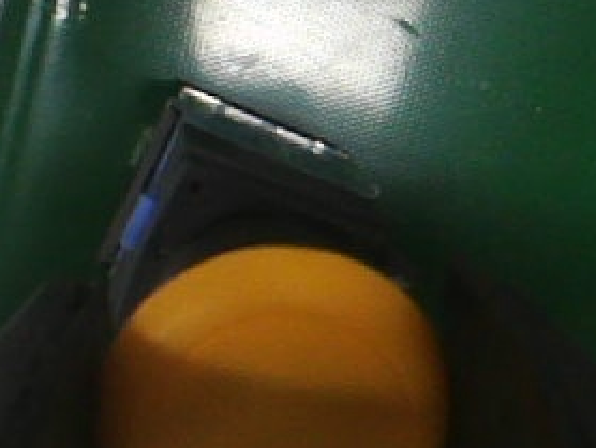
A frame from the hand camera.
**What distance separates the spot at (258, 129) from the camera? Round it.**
Around 17 centimeters.

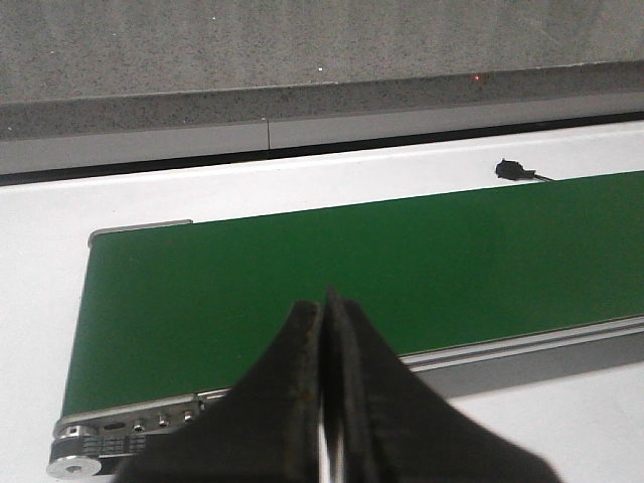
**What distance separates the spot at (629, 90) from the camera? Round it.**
Around 62 centimeters.

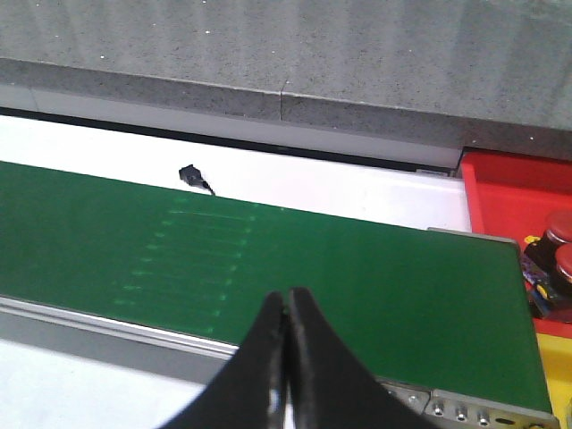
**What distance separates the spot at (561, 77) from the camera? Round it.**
Around 56 centimeters.

